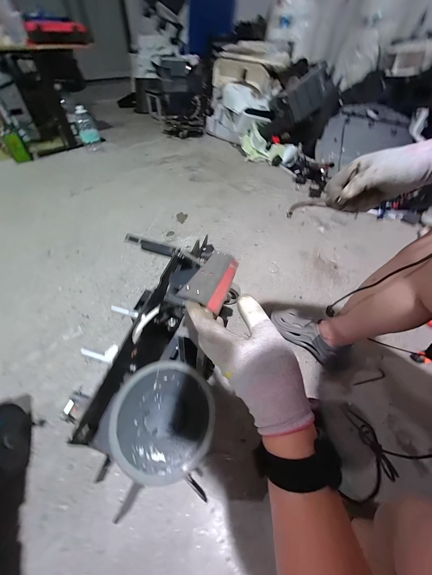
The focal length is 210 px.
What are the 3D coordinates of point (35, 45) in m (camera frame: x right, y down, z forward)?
(-1.136, -1.525, 1.282)

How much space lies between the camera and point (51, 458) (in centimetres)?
57.9

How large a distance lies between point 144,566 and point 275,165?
7.203 ft

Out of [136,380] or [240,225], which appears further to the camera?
[240,225]

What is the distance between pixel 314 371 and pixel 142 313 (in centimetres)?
62.5

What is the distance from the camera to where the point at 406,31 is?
161.6cm

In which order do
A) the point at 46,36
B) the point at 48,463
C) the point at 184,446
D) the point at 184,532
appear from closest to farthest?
the point at 184,446
the point at 184,532
the point at 48,463
the point at 46,36

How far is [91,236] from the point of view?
1138 mm

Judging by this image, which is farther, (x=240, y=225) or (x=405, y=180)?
(x=240, y=225)

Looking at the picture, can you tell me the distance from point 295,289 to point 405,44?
66.62 inches

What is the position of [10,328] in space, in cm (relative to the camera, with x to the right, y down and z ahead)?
(-76.6, 15.0, 78.1)

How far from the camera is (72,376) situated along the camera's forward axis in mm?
694

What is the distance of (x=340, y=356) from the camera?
76.9 cm

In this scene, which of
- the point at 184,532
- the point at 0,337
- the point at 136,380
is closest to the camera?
the point at 136,380

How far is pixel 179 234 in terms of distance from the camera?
120.4cm

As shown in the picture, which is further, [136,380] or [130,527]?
[130,527]

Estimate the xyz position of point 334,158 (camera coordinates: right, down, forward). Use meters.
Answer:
(0.803, -0.881, 1.460)

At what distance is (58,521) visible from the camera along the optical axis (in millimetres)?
502

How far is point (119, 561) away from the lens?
0.467 metres

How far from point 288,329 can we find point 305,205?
38.91 inches

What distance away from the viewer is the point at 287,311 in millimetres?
803

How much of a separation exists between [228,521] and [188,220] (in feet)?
4.058

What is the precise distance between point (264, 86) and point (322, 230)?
1.383 metres
